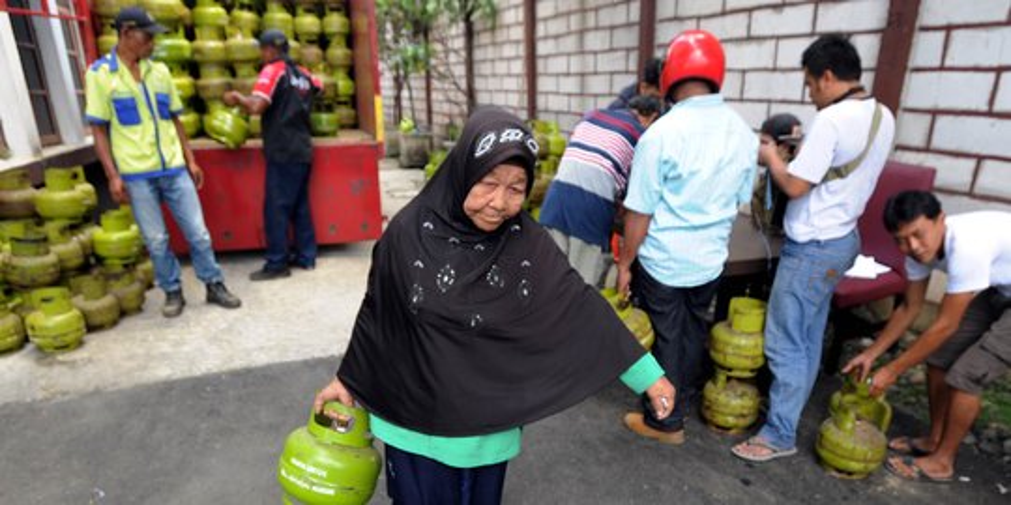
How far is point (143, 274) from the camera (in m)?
4.559
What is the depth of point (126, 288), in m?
4.211
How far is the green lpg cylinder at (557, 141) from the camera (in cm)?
534.0
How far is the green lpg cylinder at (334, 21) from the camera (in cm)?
567.2
